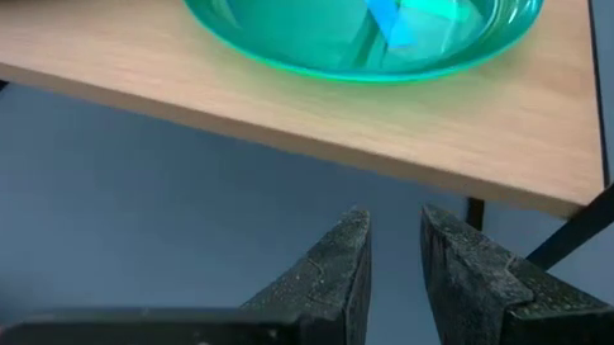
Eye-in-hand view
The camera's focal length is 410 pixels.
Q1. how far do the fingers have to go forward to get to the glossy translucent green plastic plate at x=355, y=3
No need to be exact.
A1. Roughly 4 in

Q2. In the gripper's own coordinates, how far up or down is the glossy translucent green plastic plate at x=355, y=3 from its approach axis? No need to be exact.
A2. 2 in up

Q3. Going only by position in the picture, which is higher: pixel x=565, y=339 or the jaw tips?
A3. The jaw tips

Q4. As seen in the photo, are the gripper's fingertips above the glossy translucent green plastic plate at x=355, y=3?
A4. No

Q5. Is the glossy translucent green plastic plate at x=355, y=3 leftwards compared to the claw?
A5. Yes

